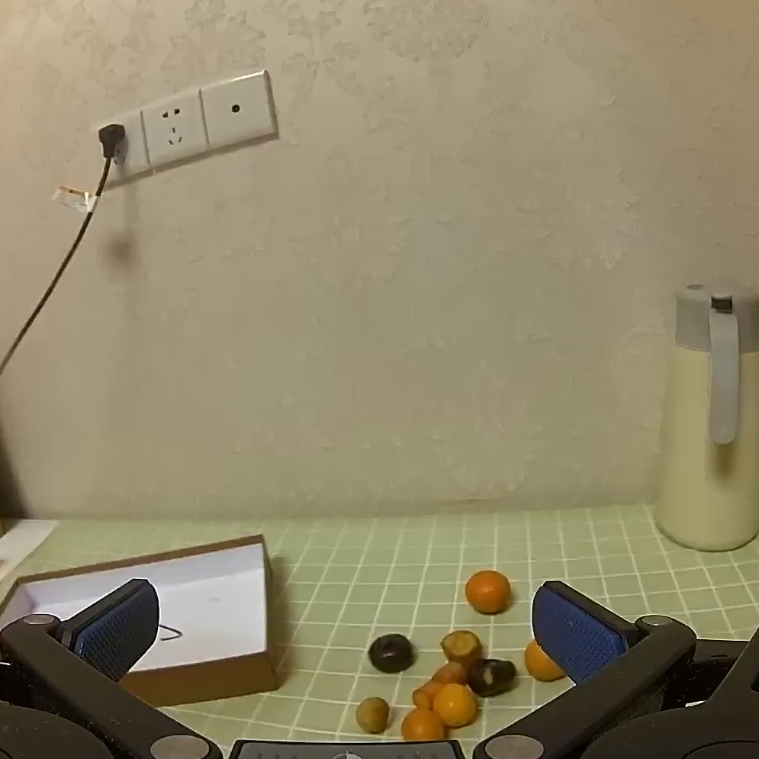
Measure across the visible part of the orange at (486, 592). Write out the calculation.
Real size ≈ 4.4 cm
Opposite edges: (464, 592), (511, 592)
Size in pixels = 511 - 464 = 47 px
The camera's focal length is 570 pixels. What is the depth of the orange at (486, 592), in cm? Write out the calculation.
Distance from the camera = focal length · real size / size in pixels = 570 · 4.4 / 47 = 53.4 cm
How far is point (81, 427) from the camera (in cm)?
81.9
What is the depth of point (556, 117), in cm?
52.3
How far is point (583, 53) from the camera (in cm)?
48.4
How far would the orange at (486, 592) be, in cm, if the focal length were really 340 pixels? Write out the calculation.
Distance from the camera = focal length · real size / size in pixels = 340 · 4.4 / 47 = 31.8 cm
